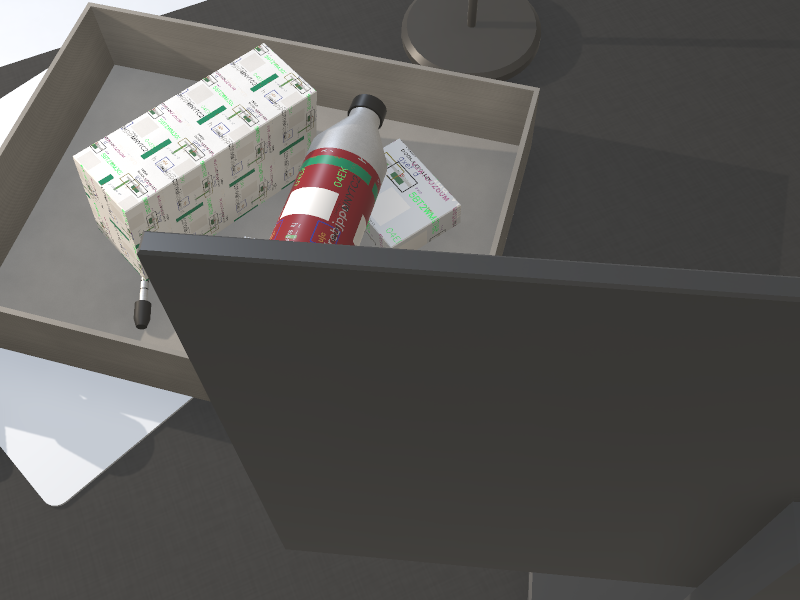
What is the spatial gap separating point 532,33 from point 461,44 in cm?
6.7

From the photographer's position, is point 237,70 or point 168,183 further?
point 237,70

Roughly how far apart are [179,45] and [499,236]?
35.1 centimetres

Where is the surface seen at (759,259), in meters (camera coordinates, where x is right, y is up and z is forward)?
(0.293, 0.033, 0.768)

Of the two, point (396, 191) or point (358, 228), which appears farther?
point (396, 191)

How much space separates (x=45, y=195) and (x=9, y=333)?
0.509 feet

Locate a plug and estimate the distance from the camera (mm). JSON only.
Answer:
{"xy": [142, 307], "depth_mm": 740}

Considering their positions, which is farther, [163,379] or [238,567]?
[163,379]

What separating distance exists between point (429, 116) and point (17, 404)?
0.41 m

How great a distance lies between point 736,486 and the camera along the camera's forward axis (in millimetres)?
381

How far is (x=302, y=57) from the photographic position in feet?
2.63

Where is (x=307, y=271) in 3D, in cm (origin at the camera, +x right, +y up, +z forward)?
(-2.6, 0.8, 26.5)

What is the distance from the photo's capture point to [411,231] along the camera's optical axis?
751 mm

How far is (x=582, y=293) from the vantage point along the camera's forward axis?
0.854ft

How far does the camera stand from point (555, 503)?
423mm

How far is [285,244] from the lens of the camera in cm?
26.5

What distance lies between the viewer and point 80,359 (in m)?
0.71

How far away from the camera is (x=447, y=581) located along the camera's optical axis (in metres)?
0.65
